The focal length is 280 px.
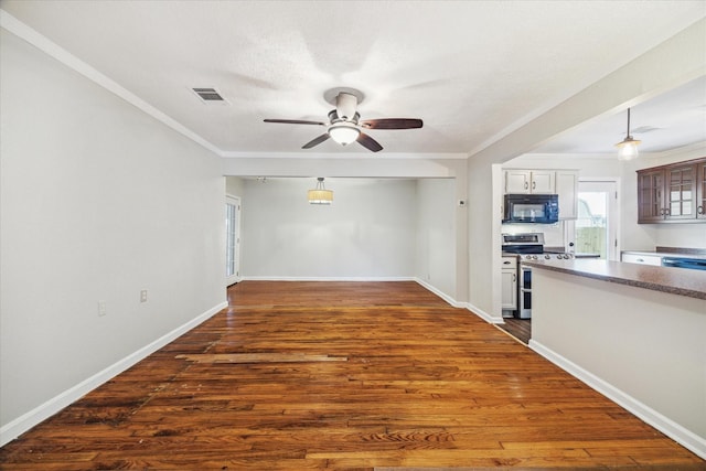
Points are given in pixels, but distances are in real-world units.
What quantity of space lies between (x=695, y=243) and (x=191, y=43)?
672 cm

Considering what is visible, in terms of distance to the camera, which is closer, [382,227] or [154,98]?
[154,98]

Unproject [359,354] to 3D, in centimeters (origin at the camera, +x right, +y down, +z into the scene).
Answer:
(6, 122, 293)

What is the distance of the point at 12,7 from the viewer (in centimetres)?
158

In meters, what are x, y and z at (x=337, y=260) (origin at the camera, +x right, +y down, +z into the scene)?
(-0.41, 0.66, 7.35)

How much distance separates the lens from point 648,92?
1871mm

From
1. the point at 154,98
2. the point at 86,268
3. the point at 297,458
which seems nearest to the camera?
the point at 297,458

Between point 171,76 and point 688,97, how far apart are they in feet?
15.4

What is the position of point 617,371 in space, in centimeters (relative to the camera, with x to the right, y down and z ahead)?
(197, 101, 212)

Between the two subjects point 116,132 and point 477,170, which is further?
point 477,170

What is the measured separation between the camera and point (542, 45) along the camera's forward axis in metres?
1.87

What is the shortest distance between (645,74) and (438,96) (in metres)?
1.37

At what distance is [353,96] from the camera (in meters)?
2.47

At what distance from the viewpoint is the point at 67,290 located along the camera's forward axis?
2037 mm

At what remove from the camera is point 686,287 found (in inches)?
65.3

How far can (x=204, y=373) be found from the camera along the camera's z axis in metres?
2.54

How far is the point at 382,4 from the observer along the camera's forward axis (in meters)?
1.54

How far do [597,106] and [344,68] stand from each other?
1.98 metres

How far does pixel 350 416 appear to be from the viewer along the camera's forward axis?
1.95 metres

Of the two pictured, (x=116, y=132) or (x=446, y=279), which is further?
(x=446, y=279)

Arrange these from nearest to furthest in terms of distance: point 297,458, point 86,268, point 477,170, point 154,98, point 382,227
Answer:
point 297,458 < point 86,268 < point 154,98 < point 477,170 < point 382,227

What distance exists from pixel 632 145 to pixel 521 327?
238 centimetres

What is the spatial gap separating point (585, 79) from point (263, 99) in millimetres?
2702
